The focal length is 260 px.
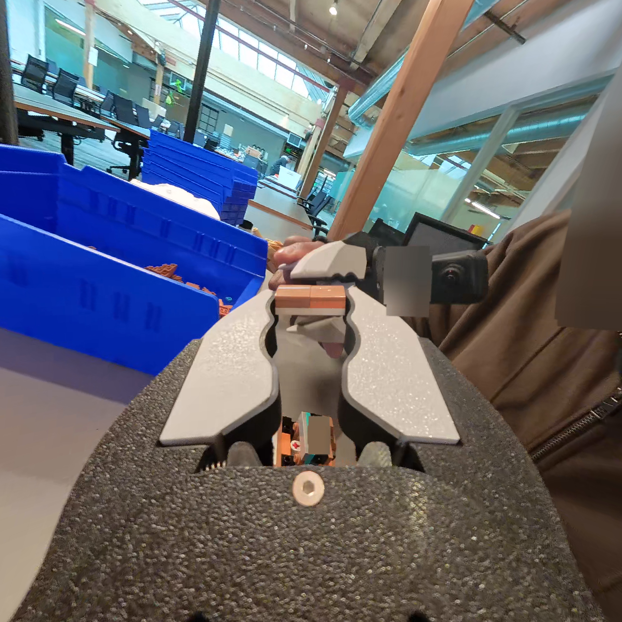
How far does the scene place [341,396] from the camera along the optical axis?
7.5cm

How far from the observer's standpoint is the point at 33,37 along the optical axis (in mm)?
4402

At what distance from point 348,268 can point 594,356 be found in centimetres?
24.7

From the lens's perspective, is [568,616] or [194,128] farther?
[194,128]

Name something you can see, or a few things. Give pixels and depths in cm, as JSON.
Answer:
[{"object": "blue bin", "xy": [101, 286], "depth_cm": 18.3}]

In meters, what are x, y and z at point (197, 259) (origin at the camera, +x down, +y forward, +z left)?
(-0.074, 0.375, 0.162)

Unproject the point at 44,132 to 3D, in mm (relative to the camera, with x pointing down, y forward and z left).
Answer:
(-2860, 4192, 4280)

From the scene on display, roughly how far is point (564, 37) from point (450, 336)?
3.423 meters

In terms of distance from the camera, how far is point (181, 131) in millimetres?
4773

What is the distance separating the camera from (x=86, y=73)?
15.635 ft

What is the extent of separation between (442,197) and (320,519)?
149.32 inches

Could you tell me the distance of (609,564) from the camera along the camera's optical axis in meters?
0.191

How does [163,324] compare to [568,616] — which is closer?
[568,616]

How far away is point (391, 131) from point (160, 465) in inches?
74.47

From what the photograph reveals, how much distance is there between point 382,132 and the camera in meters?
1.519

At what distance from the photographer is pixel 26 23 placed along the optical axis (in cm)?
430.4

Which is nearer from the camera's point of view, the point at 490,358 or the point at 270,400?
the point at 270,400

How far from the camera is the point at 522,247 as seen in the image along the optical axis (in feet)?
1.071
